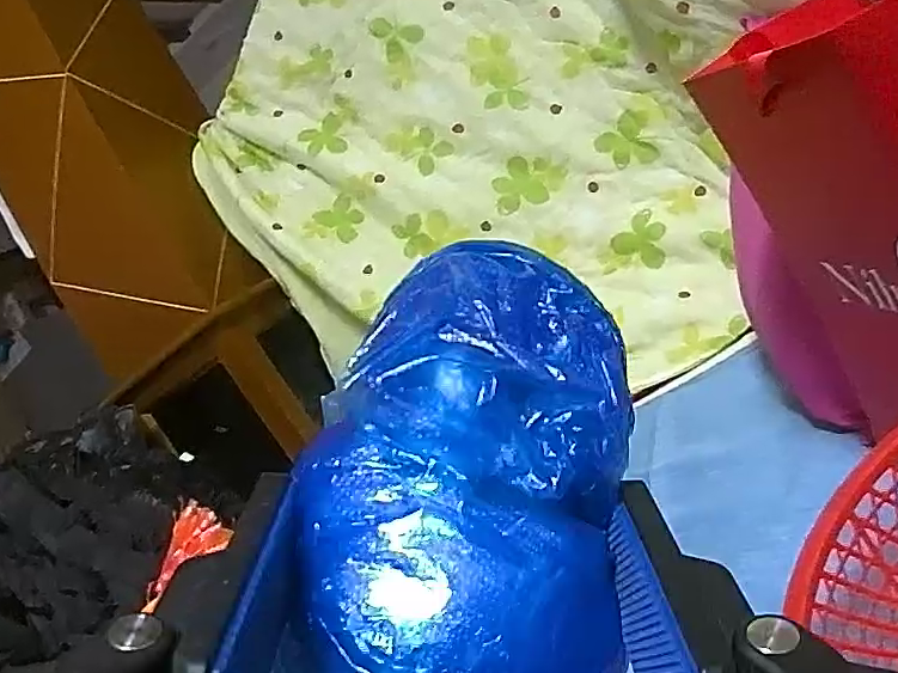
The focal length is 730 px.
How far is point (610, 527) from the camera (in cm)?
11.6
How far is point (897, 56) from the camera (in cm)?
25.3
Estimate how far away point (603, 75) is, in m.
1.139
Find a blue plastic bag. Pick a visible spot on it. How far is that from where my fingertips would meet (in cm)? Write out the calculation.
Where the fingertips would meet: pixel (449, 496), depth ≈ 12.9 cm
Blue plastic bag: pixel (447, 654), depth ≈ 9.3 cm
Forward = object depth - fingertip depth = 9.3 - 12.9 = -3.6 cm
Right of the fingertips ≈ -0.1 cm
Down from the fingertips ≈ 1.3 cm
Total distance = sqrt(forward^2 + right^2 + down^2) = sqrt((-3.6)^2 + (-0.1)^2 + 1.3^2) = 3.8 cm
